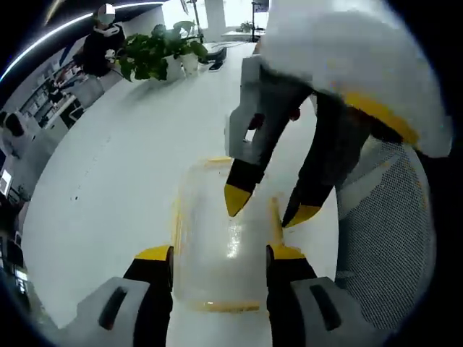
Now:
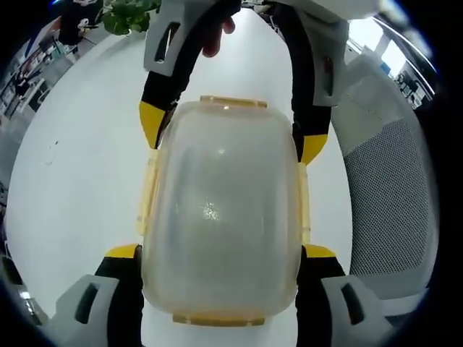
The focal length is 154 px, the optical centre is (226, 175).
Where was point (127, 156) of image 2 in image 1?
[134, 249]
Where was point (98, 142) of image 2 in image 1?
[111, 222]
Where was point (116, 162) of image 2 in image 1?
[125, 249]
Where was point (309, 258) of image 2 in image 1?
on the gripper
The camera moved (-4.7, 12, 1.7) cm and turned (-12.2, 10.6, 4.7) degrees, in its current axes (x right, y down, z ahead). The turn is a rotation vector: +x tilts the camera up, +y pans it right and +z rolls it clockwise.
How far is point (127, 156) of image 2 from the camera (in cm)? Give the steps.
In image 1: (134, 249)
Lens distortion: too large to triangulate
Depth ≈ 17.5 cm
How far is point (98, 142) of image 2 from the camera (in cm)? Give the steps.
In image 1: (111, 222)
Lens distortion: too large to triangulate
Depth ≈ 18.0 cm
